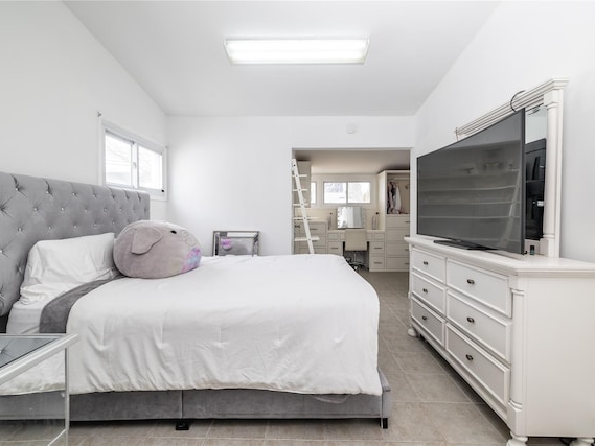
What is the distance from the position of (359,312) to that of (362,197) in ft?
17.0

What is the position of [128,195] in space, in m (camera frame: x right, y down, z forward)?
(-1.50, -0.24, 2.43)

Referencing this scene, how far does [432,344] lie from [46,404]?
2161 mm

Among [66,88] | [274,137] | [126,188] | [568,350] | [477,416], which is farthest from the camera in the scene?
[274,137]

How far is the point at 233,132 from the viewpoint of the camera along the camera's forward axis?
11.8 feet

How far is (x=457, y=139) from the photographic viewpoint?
7.98ft

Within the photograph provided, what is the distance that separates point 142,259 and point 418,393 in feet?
5.92

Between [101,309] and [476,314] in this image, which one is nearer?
[101,309]

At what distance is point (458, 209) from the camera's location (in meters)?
1.88

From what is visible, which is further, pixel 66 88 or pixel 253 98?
pixel 253 98

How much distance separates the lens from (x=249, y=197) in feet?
11.9

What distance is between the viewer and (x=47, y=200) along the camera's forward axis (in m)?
1.55

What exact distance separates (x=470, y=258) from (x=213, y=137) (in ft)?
10.5

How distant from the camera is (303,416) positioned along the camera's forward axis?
1.30m

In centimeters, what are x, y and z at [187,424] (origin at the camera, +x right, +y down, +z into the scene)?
(-53, 97, 133)

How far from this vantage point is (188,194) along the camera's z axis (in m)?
3.63

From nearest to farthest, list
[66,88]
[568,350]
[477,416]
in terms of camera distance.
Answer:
[568,350]
[477,416]
[66,88]

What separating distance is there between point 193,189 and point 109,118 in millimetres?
1365

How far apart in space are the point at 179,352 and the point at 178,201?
2767mm

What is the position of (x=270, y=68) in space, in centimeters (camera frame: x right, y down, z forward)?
(-25, -139, 248)

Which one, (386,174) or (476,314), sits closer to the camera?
(476,314)

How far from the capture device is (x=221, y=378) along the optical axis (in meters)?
1.23

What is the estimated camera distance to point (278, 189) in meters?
3.64
